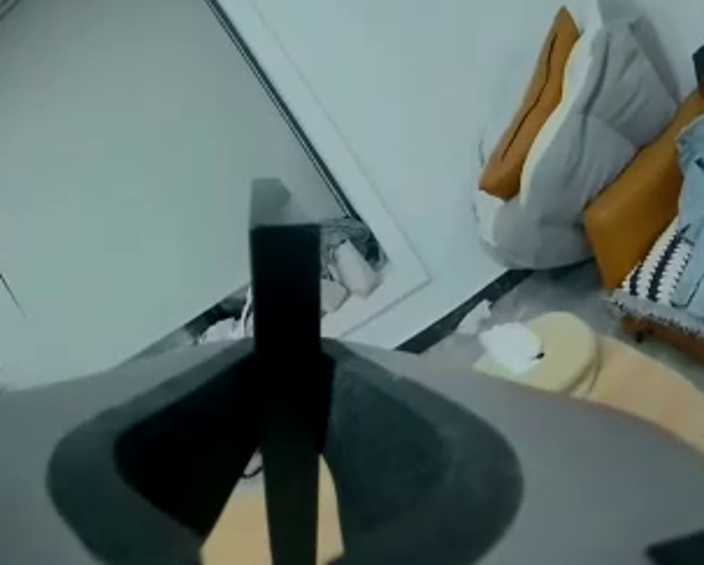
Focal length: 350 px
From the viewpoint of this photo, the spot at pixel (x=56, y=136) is forty-six inches away.
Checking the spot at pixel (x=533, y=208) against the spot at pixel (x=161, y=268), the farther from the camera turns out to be the spot at pixel (x=161, y=268).
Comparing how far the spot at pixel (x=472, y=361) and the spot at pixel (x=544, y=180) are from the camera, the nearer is the spot at pixel (x=544, y=180).
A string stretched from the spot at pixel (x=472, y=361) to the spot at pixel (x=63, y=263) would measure seventy-three inches.
